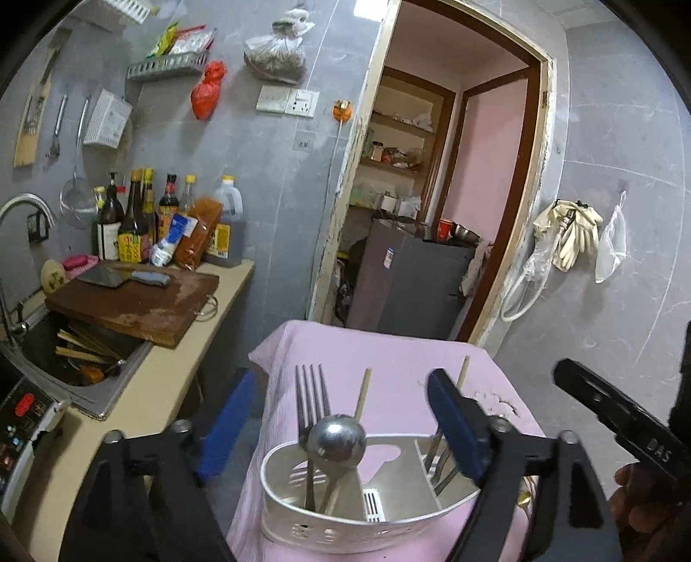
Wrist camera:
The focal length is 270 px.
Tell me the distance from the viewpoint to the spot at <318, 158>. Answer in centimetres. 68.9 cm
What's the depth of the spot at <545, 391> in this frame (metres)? 0.737 m
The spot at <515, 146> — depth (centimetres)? 102.2 cm
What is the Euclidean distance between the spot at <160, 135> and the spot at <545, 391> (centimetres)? 159.0 cm
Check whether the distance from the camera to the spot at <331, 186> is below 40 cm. Nope
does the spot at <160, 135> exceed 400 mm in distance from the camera Yep
